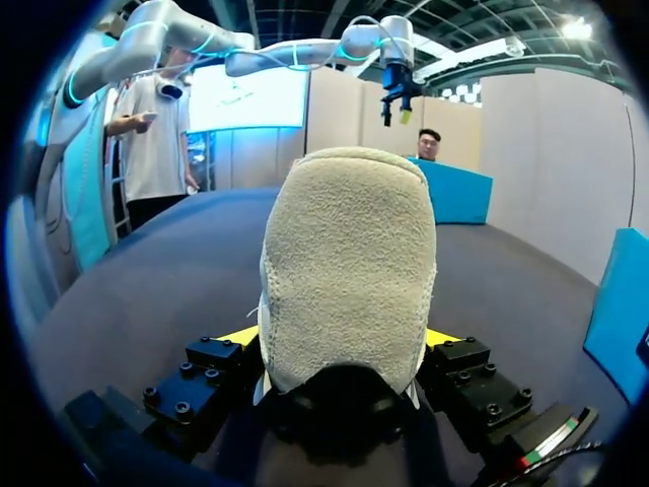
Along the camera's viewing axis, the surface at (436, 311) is 18.2 centimeters out.
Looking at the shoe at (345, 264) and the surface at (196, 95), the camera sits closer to the shoe at (345, 264).
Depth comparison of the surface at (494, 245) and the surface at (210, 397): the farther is the surface at (494, 245).
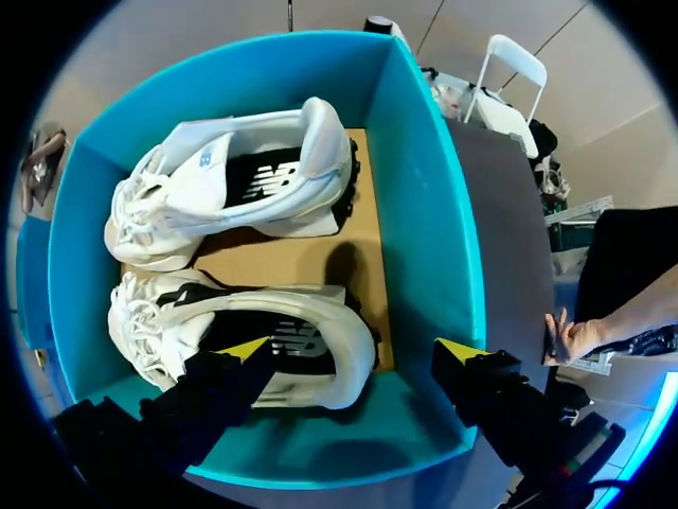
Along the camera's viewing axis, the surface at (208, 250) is 20.2 centimeters out.
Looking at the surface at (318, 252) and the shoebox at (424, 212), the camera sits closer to the shoebox at (424, 212).
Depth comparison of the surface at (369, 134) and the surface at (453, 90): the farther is the surface at (453, 90).
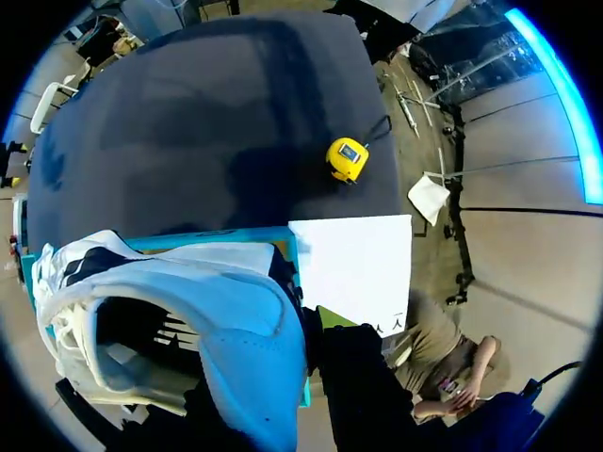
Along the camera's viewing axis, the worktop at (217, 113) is 32.3 centimeters out.
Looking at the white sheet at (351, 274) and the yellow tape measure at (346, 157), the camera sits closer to the yellow tape measure.
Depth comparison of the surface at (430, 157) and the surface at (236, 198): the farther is the surface at (430, 157).
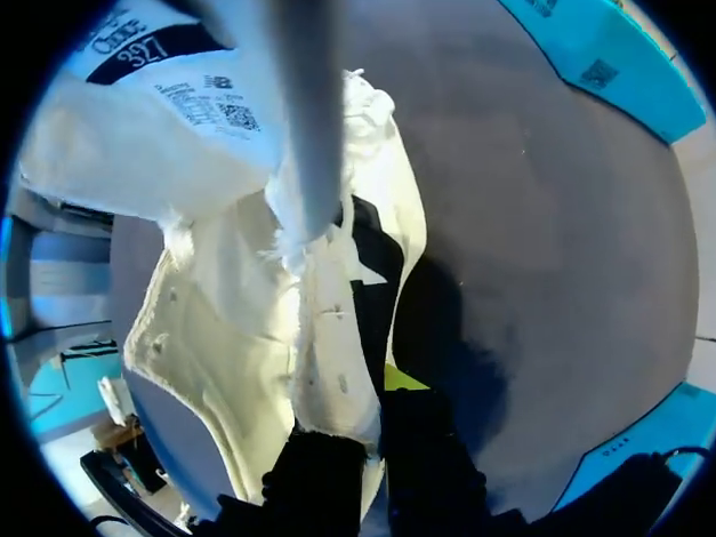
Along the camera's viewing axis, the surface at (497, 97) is 14.1 centimeters out.
